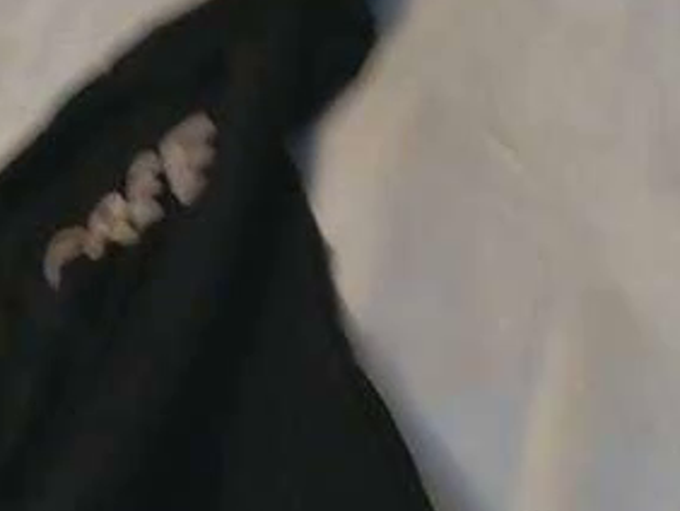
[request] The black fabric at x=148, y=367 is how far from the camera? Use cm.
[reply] 41.1 cm
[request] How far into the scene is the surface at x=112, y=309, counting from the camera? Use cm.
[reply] 49.1 cm
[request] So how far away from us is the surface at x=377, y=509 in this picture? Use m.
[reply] 0.298 m
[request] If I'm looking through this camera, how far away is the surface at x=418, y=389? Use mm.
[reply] 330 mm
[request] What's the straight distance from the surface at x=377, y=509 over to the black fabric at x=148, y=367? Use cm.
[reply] 15.2 cm
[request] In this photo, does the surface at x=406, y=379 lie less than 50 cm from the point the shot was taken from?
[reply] yep
